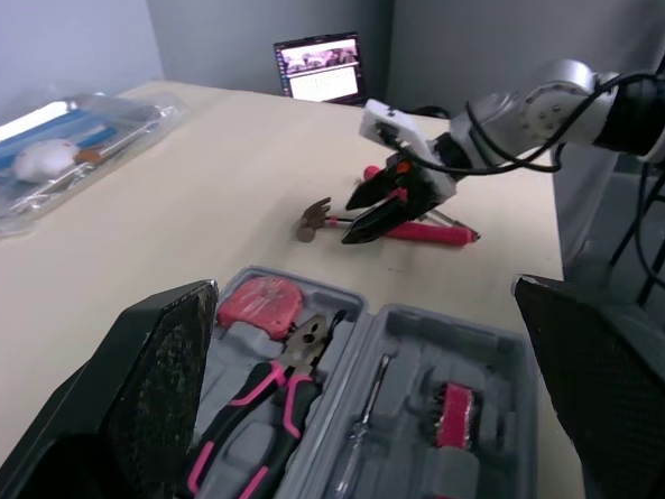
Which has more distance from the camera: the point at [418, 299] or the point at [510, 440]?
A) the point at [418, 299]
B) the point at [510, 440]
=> A
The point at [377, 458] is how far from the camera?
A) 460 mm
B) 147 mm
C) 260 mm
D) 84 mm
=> C
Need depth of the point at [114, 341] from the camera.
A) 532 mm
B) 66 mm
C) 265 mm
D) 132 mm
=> B
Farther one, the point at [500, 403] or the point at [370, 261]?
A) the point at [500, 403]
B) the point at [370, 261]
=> B
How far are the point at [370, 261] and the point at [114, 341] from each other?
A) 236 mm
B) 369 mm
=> B
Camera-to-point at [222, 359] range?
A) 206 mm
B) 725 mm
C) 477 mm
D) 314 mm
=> D
